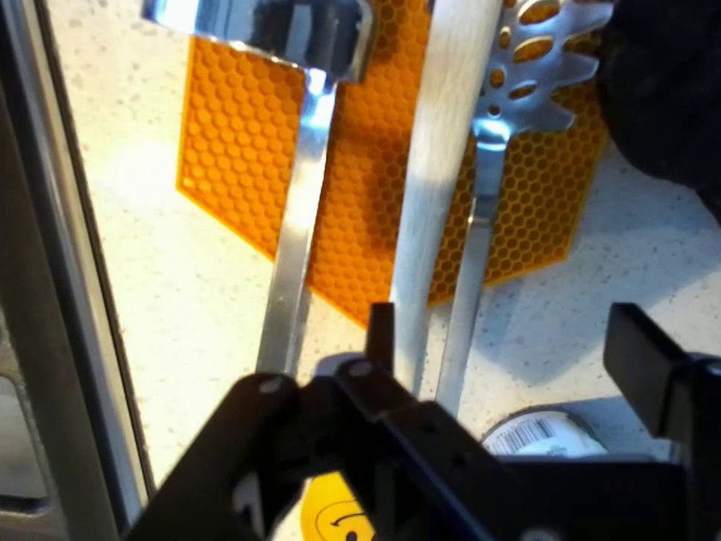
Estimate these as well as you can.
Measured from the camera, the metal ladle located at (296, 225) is 0.219 meters away.
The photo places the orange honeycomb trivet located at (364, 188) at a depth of 0.221 meters.
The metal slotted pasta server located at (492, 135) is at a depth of 0.195 meters.
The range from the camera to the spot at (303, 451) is 0.115 meters.
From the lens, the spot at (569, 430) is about 0.257 meters away.
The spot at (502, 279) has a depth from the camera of 0.241 meters.
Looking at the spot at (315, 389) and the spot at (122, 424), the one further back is the spot at (122, 424).
